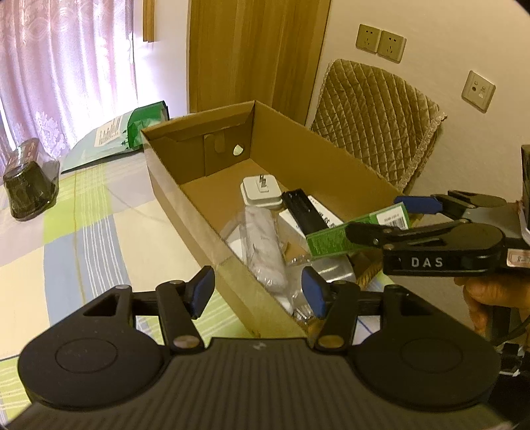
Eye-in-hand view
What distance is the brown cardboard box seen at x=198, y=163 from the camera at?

Around 41.5 centimetres

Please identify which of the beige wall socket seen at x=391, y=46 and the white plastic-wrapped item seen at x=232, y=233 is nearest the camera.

The white plastic-wrapped item

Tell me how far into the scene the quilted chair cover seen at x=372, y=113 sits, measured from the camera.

Around 64.3 centimetres

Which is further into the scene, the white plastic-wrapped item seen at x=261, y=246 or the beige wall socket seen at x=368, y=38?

The beige wall socket

